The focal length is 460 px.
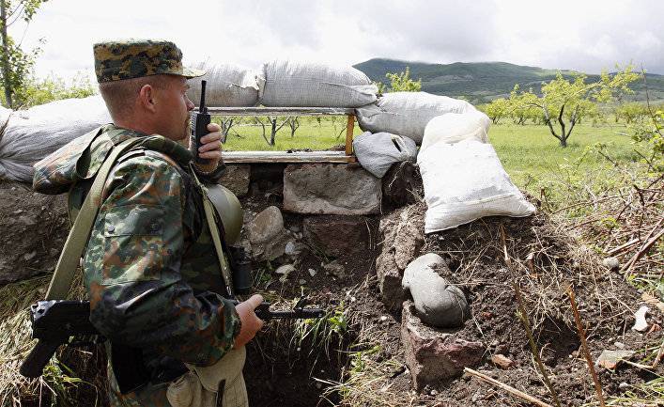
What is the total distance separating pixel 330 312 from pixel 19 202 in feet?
7.73

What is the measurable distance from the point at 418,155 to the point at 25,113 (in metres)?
2.83

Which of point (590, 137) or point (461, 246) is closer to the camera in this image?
point (461, 246)

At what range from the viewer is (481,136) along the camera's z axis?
324 centimetres

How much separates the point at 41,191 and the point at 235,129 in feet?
21.4

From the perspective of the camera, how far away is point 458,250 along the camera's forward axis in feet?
9.37

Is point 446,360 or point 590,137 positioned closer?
point 446,360

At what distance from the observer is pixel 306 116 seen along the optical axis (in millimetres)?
3684

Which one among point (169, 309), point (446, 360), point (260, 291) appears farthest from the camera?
point (260, 291)

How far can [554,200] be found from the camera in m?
4.69

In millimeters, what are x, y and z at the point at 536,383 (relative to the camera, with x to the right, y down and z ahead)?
(965, 846, 2191)

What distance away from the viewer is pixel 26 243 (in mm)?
3361

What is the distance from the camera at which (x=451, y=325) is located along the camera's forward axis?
2.52 metres

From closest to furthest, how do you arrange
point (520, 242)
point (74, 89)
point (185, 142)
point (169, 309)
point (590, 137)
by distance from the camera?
point (169, 309) → point (185, 142) → point (520, 242) → point (74, 89) → point (590, 137)

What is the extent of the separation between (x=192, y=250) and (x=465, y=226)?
1.94 m

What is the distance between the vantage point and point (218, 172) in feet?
6.85

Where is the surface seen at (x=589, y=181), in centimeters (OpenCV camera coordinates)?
(270, -23, 487)

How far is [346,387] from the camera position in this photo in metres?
2.81

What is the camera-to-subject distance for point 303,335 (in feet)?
10.5

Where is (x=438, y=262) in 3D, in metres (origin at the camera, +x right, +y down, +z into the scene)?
(0.63, 0.35, 2.76)

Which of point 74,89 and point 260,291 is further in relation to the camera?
point 74,89

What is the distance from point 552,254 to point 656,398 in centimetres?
103

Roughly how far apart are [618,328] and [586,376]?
0.44 metres
